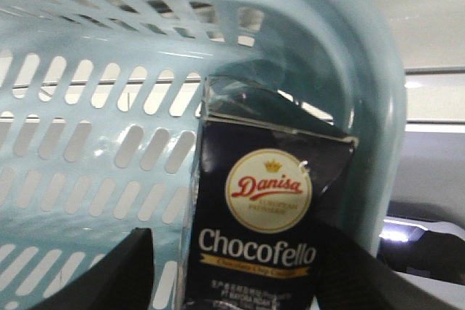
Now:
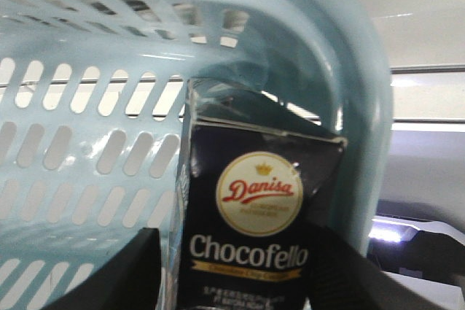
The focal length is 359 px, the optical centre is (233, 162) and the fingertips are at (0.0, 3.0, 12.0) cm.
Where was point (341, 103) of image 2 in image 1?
[354, 103]
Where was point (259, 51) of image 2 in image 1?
[276, 50]
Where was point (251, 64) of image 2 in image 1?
[269, 63]
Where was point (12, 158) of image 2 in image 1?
[34, 150]
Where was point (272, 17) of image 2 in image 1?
[287, 16]
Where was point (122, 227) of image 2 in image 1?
[137, 220]
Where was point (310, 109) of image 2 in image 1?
[324, 108]
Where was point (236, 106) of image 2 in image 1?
[249, 104]
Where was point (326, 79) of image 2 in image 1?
[339, 79]
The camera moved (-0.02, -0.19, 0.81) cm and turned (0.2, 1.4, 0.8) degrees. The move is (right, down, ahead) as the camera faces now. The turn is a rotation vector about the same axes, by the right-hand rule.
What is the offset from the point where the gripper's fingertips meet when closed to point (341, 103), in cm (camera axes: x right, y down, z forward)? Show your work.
Same point in image 1: (354, 103)
Lens distortion: small
Corrected for the turn = (354, 103) rotated by (-0.2, -1.4, -0.8) degrees = (343, 103)
Parallax in x = 343 − 341 = 2 px, too small to triangulate
Depth by eye ≈ 11.7 cm
Right of the camera = (x − centre x) × depth ÷ focal length = (341 − 233) × 11.7 ÷ 359 = 3.5 cm
Down from the camera = (y − centre y) × depth ÷ focal length = (103 − 162) × 11.7 ÷ 359 = -1.9 cm
From the fingertips = (right, down, depth) − fingertips = (3.5, -1.9, 11.7) − (0.0, 3.0, 12.0) = (3.5, -4.9, -0.3) cm
Between the fingers? no
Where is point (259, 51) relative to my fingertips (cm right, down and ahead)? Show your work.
Same point in image 1: (276, 50)
Lens distortion: small
Corrected for the turn = (276, 50) rotated by (-0.2, -1.4, -0.8) degrees = (266, 51)
Parallax in x = 266 − 259 = 7 px, too small to triangulate
Depth by eye ≈ 16.9 cm
Right of the camera = (x − centre x) × depth ÷ focal length = (259 − 233) × 16.9 ÷ 359 = 1.2 cm
Down from the camera = (y − centre y) × depth ÷ focal length = (51 − 162) × 16.9 ÷ 359 = -5.2 cm
From the fingertips = (right, down, depth) − fingertips = (1.2, -5.2, 16.9) − (0.0, 3.0, 12.0) = (1.2, -8.2, 4.9) cm
Between the fingers? no
